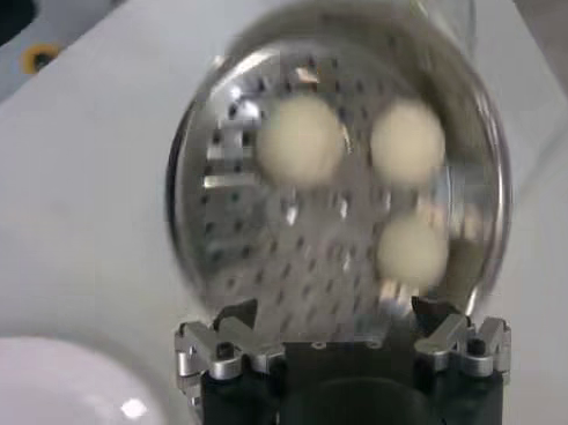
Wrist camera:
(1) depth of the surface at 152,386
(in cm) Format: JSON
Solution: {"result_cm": 44.1}
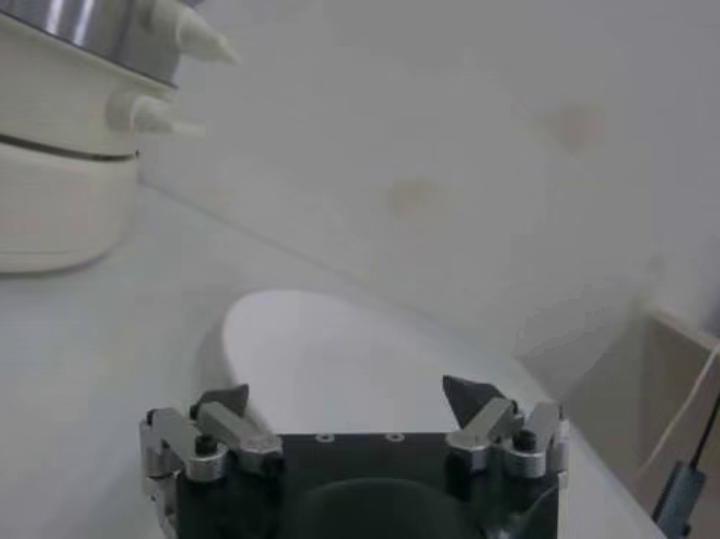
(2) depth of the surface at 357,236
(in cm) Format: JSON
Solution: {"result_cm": 68.3}
